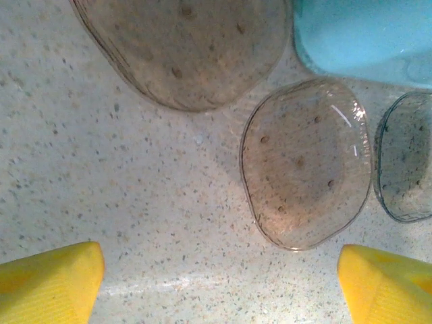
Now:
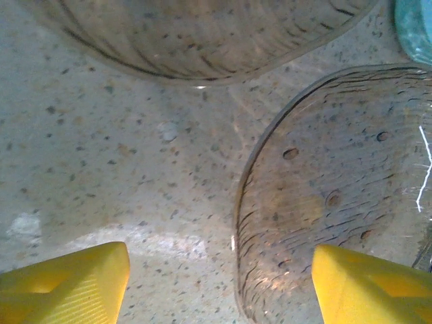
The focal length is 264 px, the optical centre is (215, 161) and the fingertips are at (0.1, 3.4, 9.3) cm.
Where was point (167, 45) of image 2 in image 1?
[190, 99]
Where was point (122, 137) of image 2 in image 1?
[178, 146]
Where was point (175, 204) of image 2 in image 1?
[209, 177]
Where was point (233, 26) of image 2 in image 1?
[218, 83]
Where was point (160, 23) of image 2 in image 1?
[185, 91]
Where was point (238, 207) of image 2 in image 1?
[243, 175]
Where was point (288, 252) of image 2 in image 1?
[282, 200]
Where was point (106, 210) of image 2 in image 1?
[176, 186]
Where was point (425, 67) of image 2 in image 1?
[322, 77]
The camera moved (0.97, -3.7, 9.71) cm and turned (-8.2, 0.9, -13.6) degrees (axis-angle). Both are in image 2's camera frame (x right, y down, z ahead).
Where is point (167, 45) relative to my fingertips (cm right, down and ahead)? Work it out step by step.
In image 1: (190, 99)
Lens distortion: small
With the camera's turn undone = (190, 99) rotated by (8.2, -0.9, 13.6) degrees = (205, 53)
Disparity in x = 205 - 167 = 38 px
Pixels from centre = 205 - 215 = -10 px
Depth = (focal length * move right - pixels from centre * move ahead) / disparity = (264 * 0.97 - (-10) * 9.71) / 38 = (256.08 - (-97.1)) / 38 = 353.18 / 38 = 9.3 cm
Right of the camera = (x - centre x) * depth / focal length = (167 - 215) * 9.3 / 264 = -1.7 cm
Down from the camera = (y - centre y) * depth / focal length = (45 - 161) * 9.3 / 264 = -4.1 cm
Offset = (right, down, depth) - fingertips = (-1.7, -4.1, 9.3) - (0.1, 3.4, 9.3) = (-1.8, -7.5, 0.0) cm
Between the fingers? no
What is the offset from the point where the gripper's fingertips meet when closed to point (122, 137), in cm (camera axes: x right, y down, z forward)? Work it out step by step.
In image 1: (178, 146)
Lens distortion: small
With the camera's turn undone = (178, 146) rotated by (8.2, -0.9, 13.6) degrees = (182, 99)
Disparity in x = 182 - 122 = 60 px
Pixels from centre = 182 - 215 = -33 px
Depth = (focal length * move right - pixels from centre * move ahead) / disparity = (264 * 0.97 - (-33) * 9.71) / 60 = (256.08 - (-320.43)) / 60 = 576.51 / 60 = 9.6 cm
Right of the camera = (x - centre x) * depth / focal length = (122 - 215) * 9.6 / 264 = -3.4 cm
Down from the camera = (y - centre y) * depth / focal length = (137 - 161) * 9.6 / 264 = -0.9 cm
Offset = (right, down, depth) - fingertips = (-3.4, -0.9, 9.6) - (0.1, 3.4, 9.3) = (-3.5, -4.3, 0.3) cm
Between the fingers? no
